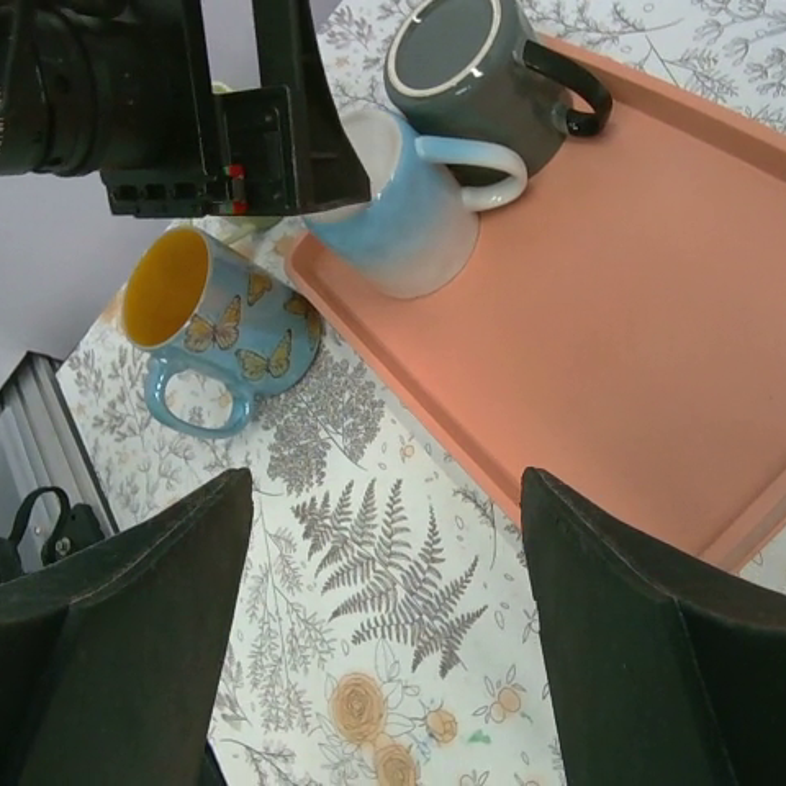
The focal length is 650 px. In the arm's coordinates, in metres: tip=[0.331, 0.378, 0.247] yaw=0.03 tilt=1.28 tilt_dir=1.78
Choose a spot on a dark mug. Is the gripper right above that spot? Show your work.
Dark mug: pixel (472, 74)
Going straight down, the gripper lands at: (614, 566)
Offset right in the image ≈ -0.019 m
Offset up in the image ≈ 0.242 m
Image right, in the arm's axes = (cos(yaw), sin(yaw)) = (cos(0.03), sin(0.03)) = (1.000, 0.030)
Image up, in the arm's axes = (-sin(yaw), cos(yaw)) = (-0.030, 1.000)
Move = offset right × image right + offset up × image up = -0.019 × (1.000, 0.030) + 0.242 × (-0.030, 1.000) = (-0.026, 0.241) m
Goal = tip + move = (0.331, 0.378) + (-0.026, 0.241) = (0.305, 0.619) m
Length of the move = √((-0.026)² + 0.241²) = 0.242 m
Lined up (within 0.02 m)? 0.242 ≥ 0.02, so no
